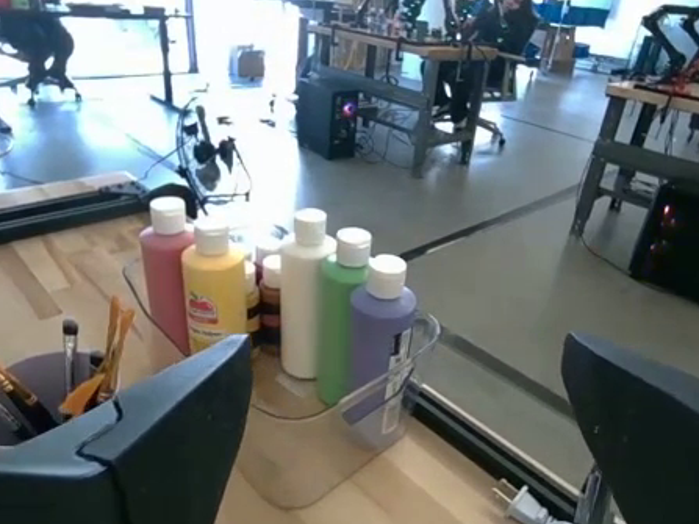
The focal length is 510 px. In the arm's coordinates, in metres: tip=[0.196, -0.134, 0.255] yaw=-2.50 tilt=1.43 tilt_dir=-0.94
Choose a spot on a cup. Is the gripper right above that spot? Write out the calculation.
Cup: pixel (39, 371)
Where the gripper would land: below the image
Error right in the image ≈ -0.206 m
Error up in the image ≈ 0.152 m
Image right, in the arm's axes = (cos(yaw), sin(yaw)) = (cos(-2.50), sin(-2.50)) = (-0.801, -0.598)
Image up, in the arm's axes = (-sin(yaw), cos(yaw)) = (0.598, -0.801)
Move = error right × image right + error up × image up = -0.206 × (-0.801, -0.598) + 0.152 × (0.598, -0.801) = (0.256, 0.001) m
Target = tip + move = (0.196, -0.134) + (0.256, 0.001) = (0.452, -0.133) m
Length of the move = √(0.256² + 0.001²) = 0.256 m
Lined up (within 0.02 m)? 0.256 ≥ 0.02, so no
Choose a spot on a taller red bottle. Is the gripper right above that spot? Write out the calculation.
Taller red bottle: pixel (168, 235)
Where the gripper would land: below the image
Error right in the image ≈ -0.175 m
Error up in the image ≈ 0.298 m
Image right, in the arm's axes = (cos(yaw), sin(yaw)) = (cos(-2.50), sin(-2.50)) = (-0.801, -0.598)
Image up, in the arm's axes = (-sin(yaw), cos(yaw)) = (0.598, -0.801)
Move = error right × image right + error up × image up = -0.175 × (-0.801, -0.598) + 0.298 × (0.598, -0.801) = (0.318, -0.134) m
Target = tip + move = (0.196, -0.134) + (0.318, -0.134) = (0.514, -0.268) m
Length of the move = √(0.318² + (-0.134)²) = 0.345 m
Lined up (within 0.02 m)? 0.345 ≥ 0.02, so no
